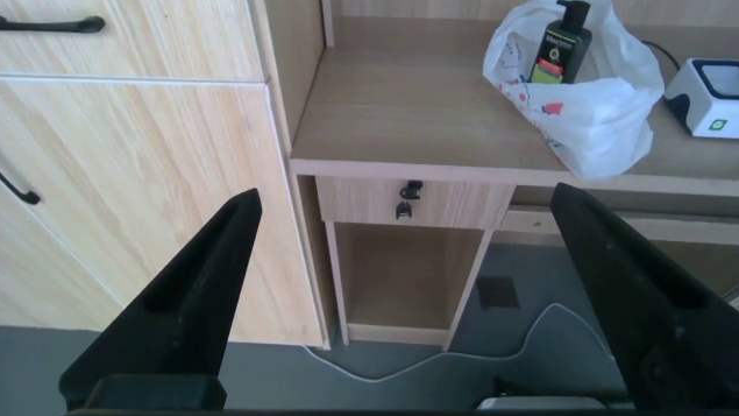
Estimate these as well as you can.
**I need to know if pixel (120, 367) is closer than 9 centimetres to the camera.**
Yes.

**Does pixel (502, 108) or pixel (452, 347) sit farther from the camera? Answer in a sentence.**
That's pixel (452, 347).

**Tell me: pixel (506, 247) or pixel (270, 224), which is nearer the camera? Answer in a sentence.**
Pixel (270, 224) is nearer the lens.

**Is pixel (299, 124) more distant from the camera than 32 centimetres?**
Yes.

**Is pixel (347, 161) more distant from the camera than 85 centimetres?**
No.

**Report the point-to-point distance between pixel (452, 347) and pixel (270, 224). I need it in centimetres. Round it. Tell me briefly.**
66 centimetres

